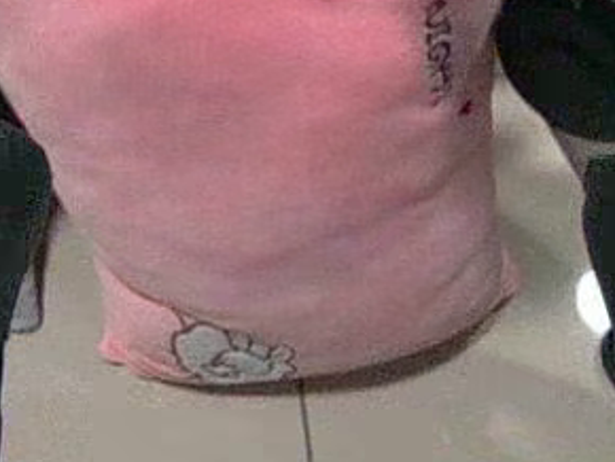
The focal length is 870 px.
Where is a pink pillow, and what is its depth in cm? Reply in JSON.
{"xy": [251, 92], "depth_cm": 41.1}
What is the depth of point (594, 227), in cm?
10.1
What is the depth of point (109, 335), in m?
0.596
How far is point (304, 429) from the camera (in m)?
0.577
